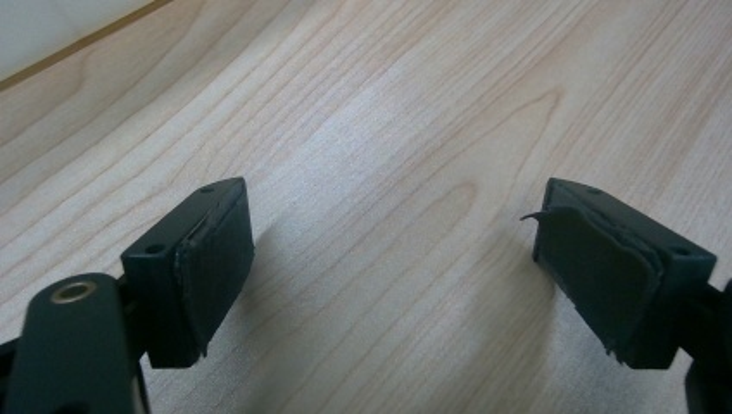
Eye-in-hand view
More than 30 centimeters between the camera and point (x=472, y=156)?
No.
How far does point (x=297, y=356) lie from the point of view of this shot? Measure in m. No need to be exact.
Approximately 0.09 meters.
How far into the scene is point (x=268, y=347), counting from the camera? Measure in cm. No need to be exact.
Approximately 9 centimeters.
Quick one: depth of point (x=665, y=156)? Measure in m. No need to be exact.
Approximately 0.12 meters.
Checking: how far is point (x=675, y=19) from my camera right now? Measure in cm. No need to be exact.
Approximately 14 centimeters.
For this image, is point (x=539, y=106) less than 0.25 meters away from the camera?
Yes.
